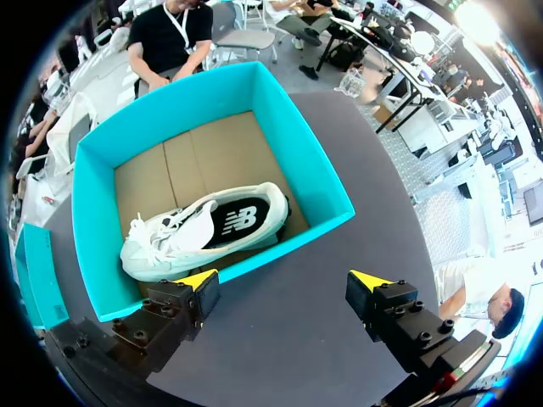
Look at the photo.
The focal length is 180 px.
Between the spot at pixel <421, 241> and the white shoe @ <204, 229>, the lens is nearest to the white shoe @ <204, 229>.
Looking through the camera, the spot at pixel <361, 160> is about 0.40 meters away.
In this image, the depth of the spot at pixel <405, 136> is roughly 1.56 meters.
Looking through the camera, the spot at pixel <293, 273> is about 0.30 meters away.
